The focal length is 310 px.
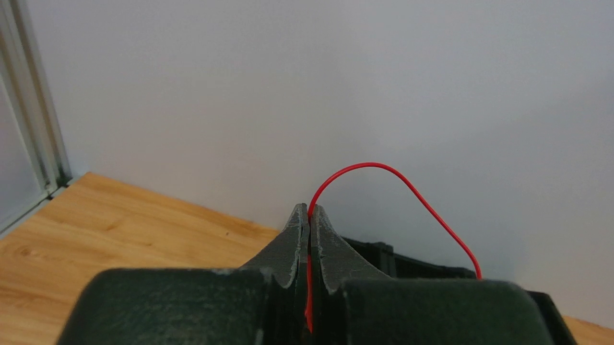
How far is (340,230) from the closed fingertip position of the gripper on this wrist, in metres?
0.340

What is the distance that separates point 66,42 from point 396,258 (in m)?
0.517

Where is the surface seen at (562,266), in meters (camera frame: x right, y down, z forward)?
(0.375, 0.135, 0.458)

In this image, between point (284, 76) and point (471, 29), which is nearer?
point (471, 29)

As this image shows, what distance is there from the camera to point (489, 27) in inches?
11.68

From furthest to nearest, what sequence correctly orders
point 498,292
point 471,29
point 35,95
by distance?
1. point 35,95
2. point 471,29
3. point 498,292

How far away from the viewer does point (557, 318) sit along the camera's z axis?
15.76 inches

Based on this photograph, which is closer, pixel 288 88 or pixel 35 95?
pixel 288 88

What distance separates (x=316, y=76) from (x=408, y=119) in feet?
0.385

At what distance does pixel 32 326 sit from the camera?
313 mm

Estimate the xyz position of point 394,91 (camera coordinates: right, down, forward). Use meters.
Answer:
(0.092, -0.093, 0.346)

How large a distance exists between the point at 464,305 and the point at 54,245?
491 millimetres

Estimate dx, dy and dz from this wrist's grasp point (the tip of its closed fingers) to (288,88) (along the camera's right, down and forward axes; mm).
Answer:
(-26, -120, 212)

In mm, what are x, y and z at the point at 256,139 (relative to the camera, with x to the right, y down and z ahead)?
(-71, -47, 408)

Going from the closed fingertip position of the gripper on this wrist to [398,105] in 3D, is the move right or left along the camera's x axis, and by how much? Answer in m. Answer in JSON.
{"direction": "right", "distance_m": 0.100}

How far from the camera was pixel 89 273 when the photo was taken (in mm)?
367

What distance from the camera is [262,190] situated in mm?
457

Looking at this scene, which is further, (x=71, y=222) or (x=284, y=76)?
(x=71, y=222)

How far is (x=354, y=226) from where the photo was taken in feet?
1.547

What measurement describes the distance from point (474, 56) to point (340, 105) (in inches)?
5.75

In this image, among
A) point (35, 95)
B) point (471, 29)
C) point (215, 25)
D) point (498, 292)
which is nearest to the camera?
point (498, 292)

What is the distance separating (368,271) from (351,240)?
1.370 feet

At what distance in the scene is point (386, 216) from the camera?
0.451 m

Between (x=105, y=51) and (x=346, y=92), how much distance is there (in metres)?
0.290

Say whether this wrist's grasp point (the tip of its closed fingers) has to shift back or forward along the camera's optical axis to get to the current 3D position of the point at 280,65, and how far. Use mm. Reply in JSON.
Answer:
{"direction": "forward", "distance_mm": 198}

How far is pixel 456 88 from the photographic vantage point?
334 millimetres

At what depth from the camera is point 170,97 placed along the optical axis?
390 mm
